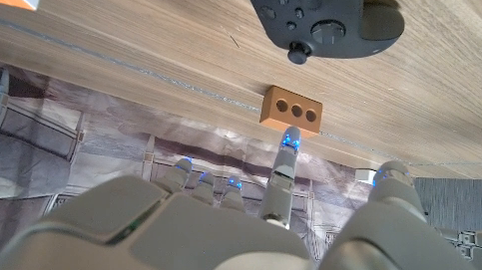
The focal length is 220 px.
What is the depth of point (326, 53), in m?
0.185
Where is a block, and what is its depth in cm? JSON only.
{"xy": [289, 110], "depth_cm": 36.5}
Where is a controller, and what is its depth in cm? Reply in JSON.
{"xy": [320, 23], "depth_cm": 15.0}
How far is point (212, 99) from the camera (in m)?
0.473
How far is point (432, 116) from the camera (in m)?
0.353
